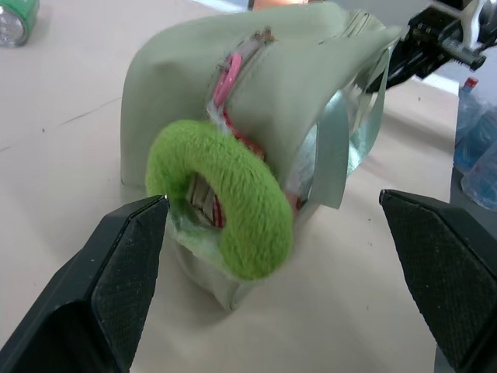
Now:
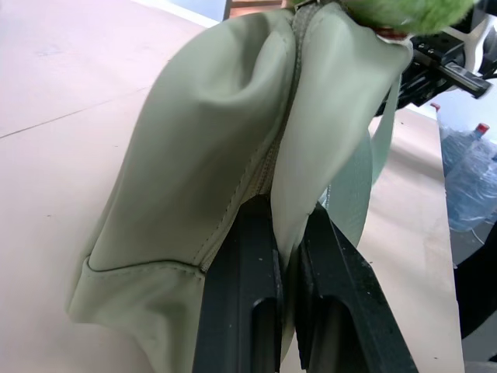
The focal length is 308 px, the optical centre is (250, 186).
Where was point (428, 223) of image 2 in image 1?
[432, 190]
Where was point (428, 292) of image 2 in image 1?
hidden
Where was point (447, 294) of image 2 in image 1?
hidden
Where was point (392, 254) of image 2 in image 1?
hidden
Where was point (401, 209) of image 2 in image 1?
[407, 178]
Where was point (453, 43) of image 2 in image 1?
[447, 21]
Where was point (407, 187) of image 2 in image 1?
[417, 159]
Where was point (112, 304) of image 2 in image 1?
hidden
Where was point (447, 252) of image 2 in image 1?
hidden
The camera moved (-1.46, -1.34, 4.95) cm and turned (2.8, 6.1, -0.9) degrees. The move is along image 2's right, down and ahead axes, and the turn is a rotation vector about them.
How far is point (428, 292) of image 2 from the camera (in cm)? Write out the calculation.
Match in image 1: hidden, so can't triangulate
Depth by eye ≈ 23.9 cm
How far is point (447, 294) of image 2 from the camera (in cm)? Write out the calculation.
Match in image 1: hidden, so can't triangulate
Depth by eye ≈ 24.3 cm
